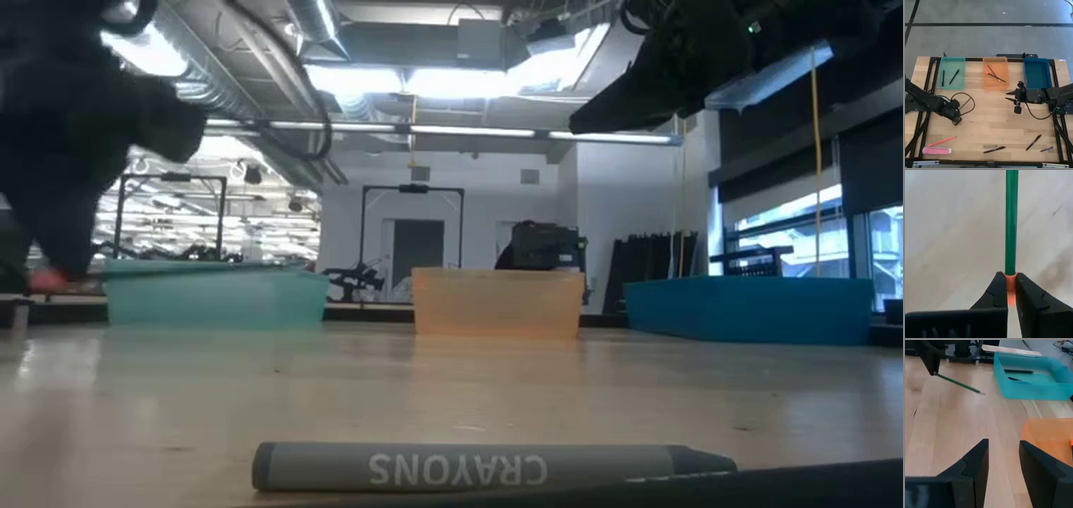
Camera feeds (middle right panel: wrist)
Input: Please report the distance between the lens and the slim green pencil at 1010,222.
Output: Close to 0.095 m.
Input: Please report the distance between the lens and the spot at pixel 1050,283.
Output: Close to 0.154 m.
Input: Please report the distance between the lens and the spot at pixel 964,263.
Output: Close to 0.147 m.
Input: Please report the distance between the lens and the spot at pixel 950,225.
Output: Close to 0.140 m.
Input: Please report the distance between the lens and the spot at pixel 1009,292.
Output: Close to 0.090 m.
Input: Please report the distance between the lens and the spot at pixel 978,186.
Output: Close to 0.134 m.
